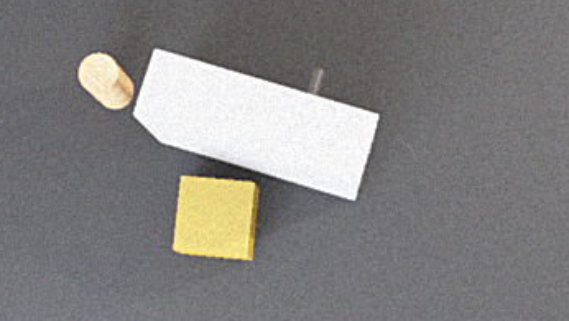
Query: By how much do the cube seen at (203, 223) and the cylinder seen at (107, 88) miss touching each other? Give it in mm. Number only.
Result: 86
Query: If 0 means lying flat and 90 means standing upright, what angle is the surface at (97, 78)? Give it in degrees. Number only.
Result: 0
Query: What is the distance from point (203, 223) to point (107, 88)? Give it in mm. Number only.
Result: 128
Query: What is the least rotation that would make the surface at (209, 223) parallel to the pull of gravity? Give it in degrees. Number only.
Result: 90
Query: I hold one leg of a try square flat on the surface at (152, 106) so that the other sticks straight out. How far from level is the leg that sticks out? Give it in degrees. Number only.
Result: 90
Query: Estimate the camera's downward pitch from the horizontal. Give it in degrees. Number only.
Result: 82
